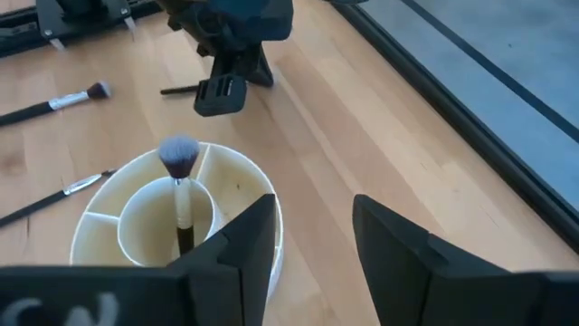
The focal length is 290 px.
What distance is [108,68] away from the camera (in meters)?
0.421

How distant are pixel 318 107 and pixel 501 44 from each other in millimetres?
1897

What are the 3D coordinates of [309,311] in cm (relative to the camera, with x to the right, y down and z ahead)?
(2.0, 13.9, 27.3)

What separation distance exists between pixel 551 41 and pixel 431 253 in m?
2.362

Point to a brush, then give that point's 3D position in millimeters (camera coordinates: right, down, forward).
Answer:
(179, 196), at (-72, 22, 195)

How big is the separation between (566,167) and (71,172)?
181.0 cm

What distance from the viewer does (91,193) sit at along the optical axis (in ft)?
1.078

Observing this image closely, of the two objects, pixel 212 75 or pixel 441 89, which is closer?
pixel 212 75

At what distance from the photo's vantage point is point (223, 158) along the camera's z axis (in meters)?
0.261

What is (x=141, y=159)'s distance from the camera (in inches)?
9.68

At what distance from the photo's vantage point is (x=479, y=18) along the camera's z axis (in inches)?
71.63

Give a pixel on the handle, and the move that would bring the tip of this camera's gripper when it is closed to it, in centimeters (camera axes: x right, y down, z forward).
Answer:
[179, 89], offset (-15.7, -11.8, 28.6)

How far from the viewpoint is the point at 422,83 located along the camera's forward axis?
395 mm

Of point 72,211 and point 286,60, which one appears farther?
point 286,60

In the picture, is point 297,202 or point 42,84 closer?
point 297,202

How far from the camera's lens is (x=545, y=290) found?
36 millimetres

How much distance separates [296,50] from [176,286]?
44.7cm

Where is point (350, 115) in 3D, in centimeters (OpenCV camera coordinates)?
(8.1, -6.2, 38.2)

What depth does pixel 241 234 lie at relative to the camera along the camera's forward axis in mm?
73
